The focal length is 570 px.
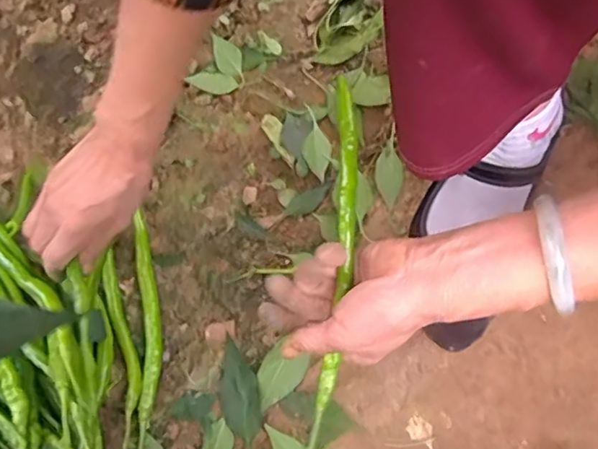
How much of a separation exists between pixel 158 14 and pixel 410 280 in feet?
0.818

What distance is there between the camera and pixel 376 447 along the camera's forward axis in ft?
1.548

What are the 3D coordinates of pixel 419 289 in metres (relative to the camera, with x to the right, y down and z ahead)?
(0.075, 0.040, 0.352)

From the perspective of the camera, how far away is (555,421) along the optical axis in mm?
453

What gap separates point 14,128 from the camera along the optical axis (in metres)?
0.682

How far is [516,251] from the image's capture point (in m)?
0.329

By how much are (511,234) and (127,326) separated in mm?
410

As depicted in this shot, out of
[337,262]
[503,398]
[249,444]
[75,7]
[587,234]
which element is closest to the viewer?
[587,234]

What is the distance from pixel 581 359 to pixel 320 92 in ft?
1.217

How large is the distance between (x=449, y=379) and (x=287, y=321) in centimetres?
14.9

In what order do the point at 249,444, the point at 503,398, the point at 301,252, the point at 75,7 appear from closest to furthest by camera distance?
the point at 503,398 → the point at 249,444 → the point at 301,252 → the point at 75,7

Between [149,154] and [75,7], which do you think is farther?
[75,7]

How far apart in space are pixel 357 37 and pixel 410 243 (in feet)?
1.081

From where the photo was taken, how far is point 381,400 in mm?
476

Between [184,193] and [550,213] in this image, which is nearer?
[550,213]

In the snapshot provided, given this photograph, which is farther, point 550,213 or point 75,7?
point 75,7

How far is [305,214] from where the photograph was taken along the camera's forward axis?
59.6cm

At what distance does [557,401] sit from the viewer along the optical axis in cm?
45.5

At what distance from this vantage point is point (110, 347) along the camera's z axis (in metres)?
0.585

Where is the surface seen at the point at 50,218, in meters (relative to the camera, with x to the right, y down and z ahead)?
(-0.203, -0.004, 0.487)

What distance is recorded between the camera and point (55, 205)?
0.481m

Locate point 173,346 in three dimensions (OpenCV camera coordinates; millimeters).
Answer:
(-128, 125, 589)

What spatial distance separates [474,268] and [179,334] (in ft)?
1.152
